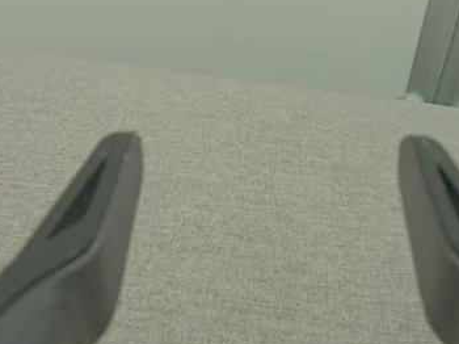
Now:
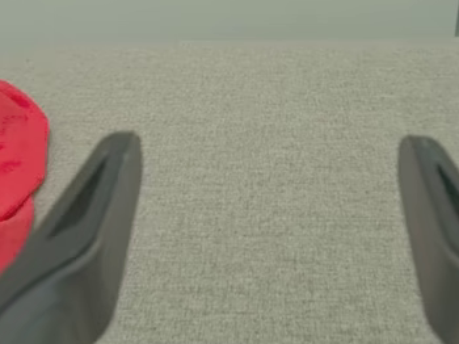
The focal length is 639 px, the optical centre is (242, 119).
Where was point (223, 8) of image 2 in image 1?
[174, 31]
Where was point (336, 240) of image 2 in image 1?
[232, 326]
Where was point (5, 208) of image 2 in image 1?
out of view
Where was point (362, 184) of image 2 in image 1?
[273, 260]
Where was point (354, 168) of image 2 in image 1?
[268, 240]
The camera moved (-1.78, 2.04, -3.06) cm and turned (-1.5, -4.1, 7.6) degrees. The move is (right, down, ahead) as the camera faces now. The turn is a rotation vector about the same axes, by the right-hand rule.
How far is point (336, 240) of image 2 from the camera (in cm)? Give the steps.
Same point in image 1: (232, 326)
Lens distortion: small
With the camera's turn undone = (232, 326) rotated by (1.5, 4.1, -7.6) degrees = (304, 305)
Disparity in y = 305 - 240 = 65 px
Pixels from centre = 305 - 119 = 186 px
Depth = (focal length × move down - pixels from centre × move ahead) / disparity = (639 × 2.04 - 186 × (-3.06)) / 65 = (1303.56 - (-569.16)) / 65 = 1872.72 / 65 = 28.8 cm
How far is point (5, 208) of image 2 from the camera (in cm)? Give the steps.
Same point in image 1: out of view, so can't triangulate
Depth by eye ≈ 31.8 cm
